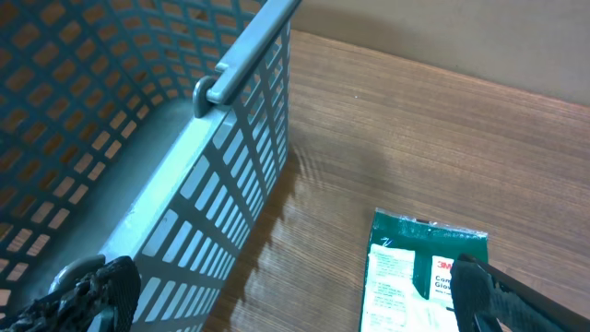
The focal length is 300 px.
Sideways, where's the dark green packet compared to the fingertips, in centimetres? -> 17.4 centimetres to the right
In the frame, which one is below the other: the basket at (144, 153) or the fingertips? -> the fingertips
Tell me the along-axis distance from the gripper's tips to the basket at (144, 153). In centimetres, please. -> 33.5 centimetres
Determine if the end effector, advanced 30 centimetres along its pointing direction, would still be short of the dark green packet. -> no
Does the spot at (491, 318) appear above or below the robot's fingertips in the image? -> below
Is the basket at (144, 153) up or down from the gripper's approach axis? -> down
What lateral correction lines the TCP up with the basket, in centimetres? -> 22.6 centimetres to the left
